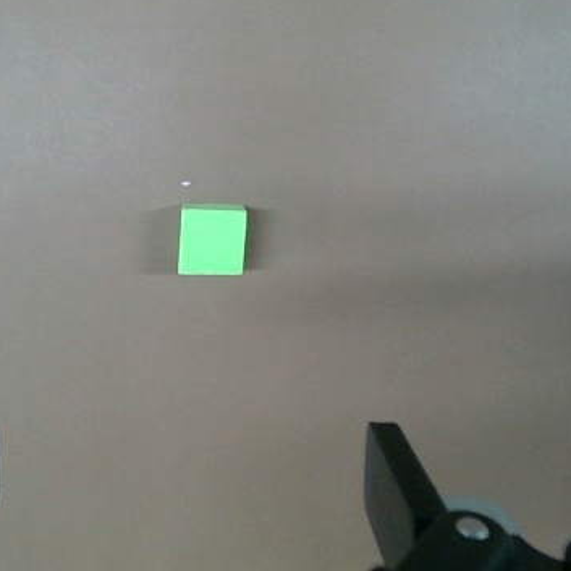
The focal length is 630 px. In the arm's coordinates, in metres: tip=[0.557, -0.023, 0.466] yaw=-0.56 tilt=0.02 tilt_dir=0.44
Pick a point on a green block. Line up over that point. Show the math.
Green block: at (211, 227)
Going straight down, the gripper lands at: (206, 253)
Gap right in the image ≈ 0.004 m
Gap up in the image ≈ 0.025 m
Image right, in the arm's axes = (cos(yaw), sin(yaw)) = (cos(-0.56), sin(-0.56)) = (0.847, -0.531)
Image up, in the arm's axes = (-sin(yaw), cos(yaw)) = (0.531, 0.847)
Move = gap right × image right + gap up × image up = 0.004 × (0.847, -0.531) + 0.025 × (0.531, 0.847) = (0.017, 0.019) m
Goal = tip + move = (0.557, -0.023) + (0.017, 0.019) = (0.574, -0.004) m
Length of the move = √(0.017² + 0.019²) = 0.025 m
Lined up before moving (within 0.02 m)? 0.025 ≥ 0.02, so no
